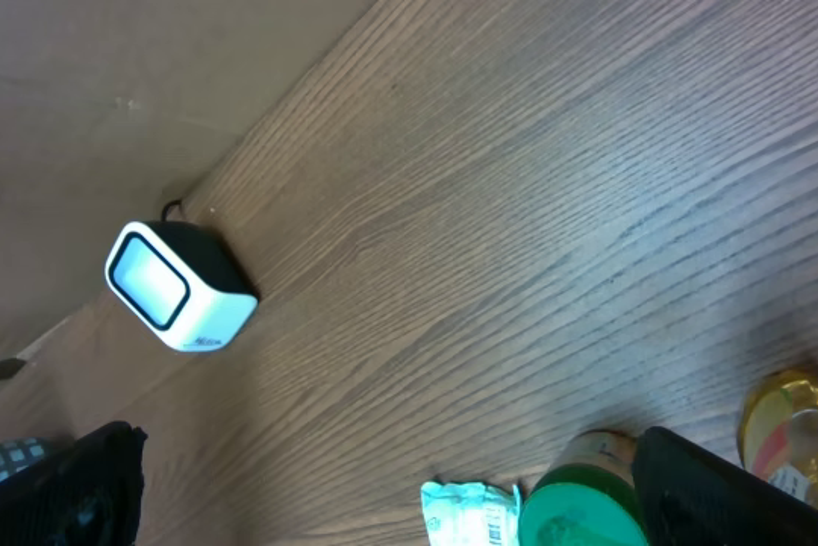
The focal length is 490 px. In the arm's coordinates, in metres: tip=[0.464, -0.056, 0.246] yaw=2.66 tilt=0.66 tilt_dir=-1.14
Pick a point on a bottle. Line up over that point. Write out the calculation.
Bottle: pixel (806, 445)
Going straight down, the gripper lands at: (612, 314)
Offset right in the image: about 0.087 m
Offset up in the image: about -0.040 m
Image right, in the arm's axes = (cos(yaw), sin(yaw)) = (cos(2.66), sin(2.66)) = (-0.886, 0.463)
Image up, in the arm's axes = (-sin(yaw), cos(yaw)) = (-0.463, -0.886)
Move = offset right * image right + offset up * image up = 0.087 * (-0.886, 0.463) + (-0.040) * (-0.463, -0.886) = (-0.059, 0.076) m
Target = tip + move = (0.464, -0.056) + (-0.059, 0.076) = (0.405, 0.020) m
Length of the move = sqrt((-0.059)^2 + 0.076^2) = 0.096 m
Already lined up (within 0.02 m)? 0.096 >= 0.02, so no
